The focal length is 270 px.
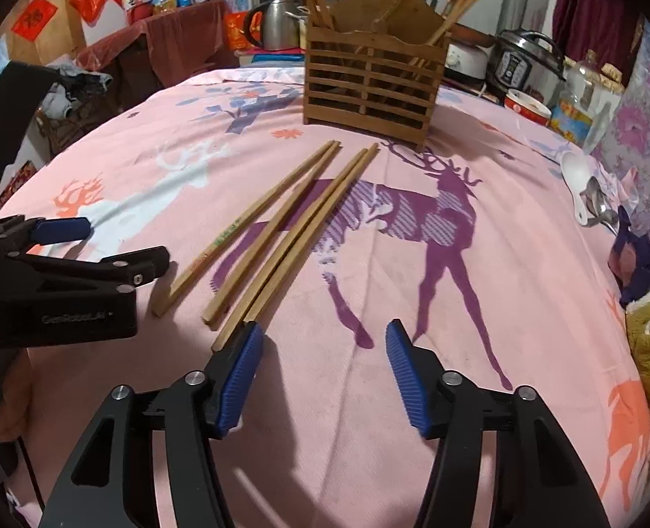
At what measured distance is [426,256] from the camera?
0.158 m

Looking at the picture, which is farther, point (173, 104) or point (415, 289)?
point (173, 104)

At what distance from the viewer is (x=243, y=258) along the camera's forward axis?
147mm

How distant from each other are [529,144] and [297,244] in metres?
0.446

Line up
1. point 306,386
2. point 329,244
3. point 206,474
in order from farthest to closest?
point 329,244 → point 306,386 → point 206,474

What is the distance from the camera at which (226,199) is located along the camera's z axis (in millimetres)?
181

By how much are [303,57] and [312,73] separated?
0.638m

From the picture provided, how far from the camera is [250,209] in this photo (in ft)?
0.561

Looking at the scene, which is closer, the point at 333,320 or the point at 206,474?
the point at 206,474

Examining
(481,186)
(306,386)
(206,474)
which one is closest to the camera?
(206,474)

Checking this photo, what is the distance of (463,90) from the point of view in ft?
1.936

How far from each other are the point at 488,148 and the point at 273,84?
36.3cm

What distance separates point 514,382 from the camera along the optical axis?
0.107m

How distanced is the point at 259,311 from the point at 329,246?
58 millimetres

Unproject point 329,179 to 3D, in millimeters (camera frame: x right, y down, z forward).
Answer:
(3, -66, 202)

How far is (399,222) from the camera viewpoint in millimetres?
175

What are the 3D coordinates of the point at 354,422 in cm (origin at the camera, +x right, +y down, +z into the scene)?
(1.2, 6.8, 9.9)

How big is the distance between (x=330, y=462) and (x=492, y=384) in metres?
0.088

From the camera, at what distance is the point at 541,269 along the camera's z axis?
154mm

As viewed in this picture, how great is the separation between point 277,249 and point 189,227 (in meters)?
0.066

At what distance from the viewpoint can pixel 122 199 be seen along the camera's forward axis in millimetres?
177

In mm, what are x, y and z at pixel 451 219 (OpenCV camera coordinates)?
(93, -32, 179)
